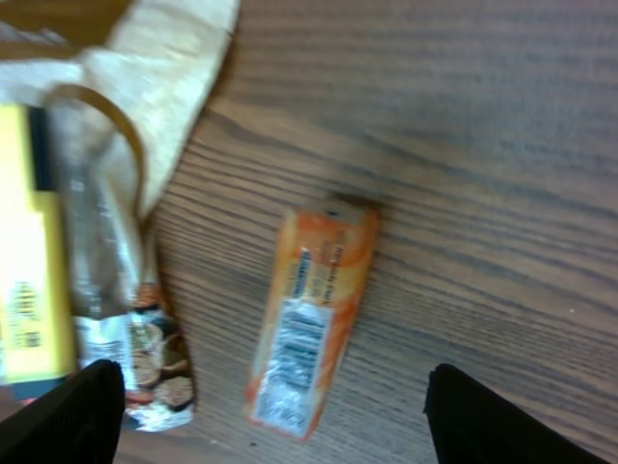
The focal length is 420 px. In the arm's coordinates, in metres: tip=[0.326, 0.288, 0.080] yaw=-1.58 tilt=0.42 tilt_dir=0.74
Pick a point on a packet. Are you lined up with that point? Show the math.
Packet: at (326, 237)
Where the gripper would land: (310, 333)
Gap right in the image ≈ 0.005 m
Gap up in the image ≈ 0.029 m
Image right, in the arm's axes = (cos(yaw), sin(yaw)) = (cos(-1.58), sin(-1.58)) = (-0.009, -1.000)
Image up, in the arm's axes = (-sin(yaw), cos(yaw)) = (1.000, -0.009)
Move = gap right × image right + gap up × image up = 0.005 × (-0.009, -1.000) + 0.029 × (1.000, -0.009) = (0.029, -0.005) m
New position = tip + move = (0.326, 0.288) + (0.029, -0.005) = (0.355, 0.283) m
Distance to move = √(0.029² + (-0.005)²) = 0.029 m
Lined up (within 0.02 m)? 0.029 ≥ 0.02, so no
